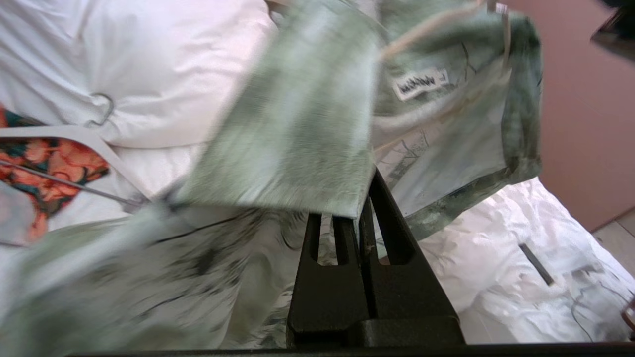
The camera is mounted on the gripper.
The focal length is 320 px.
Question: If you stretched a string from the orange-red floral garment at (44, 163) straight to the point at (35, 121), how long would it be? Answer in a sentence.
Answer: Measured point to point, the orange-red floral garment at (44, 163) and the point at (35, 121) are 0.108 metres apart.

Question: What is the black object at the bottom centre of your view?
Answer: It is your own gripper, with its black slotted fingers.

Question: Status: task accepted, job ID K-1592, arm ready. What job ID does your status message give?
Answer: The job ID is K-1592.

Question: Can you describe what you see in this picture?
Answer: Your black gripper is at a pale green and white patterned garment above rumpled white bedding, with a hanger and some orange-red floral fabric off to the left.

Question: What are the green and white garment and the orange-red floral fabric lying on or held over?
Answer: The floral fabric is on white bedding, and the garment is held over it.

Question: Camera distance of the orange-red floral garment at (44, 163)? Answer in a sentence.
Answer: Measured from the camera, the orange-red floral garment at (44, 163) is 0.711 metres away.

Question: If I'm looking through this camera, how far away is the point at (142, 54)? Answer in a sentence.
Answer: Along the camera's viewing axis, the point at (142, 54) is 0.771 metres out.

Question: What's the camera depth reading for the point at (590, 184)? Answer in a sentence.
Answer: The camera sees the point at (590, 184) at a depth of 2.262 metres.

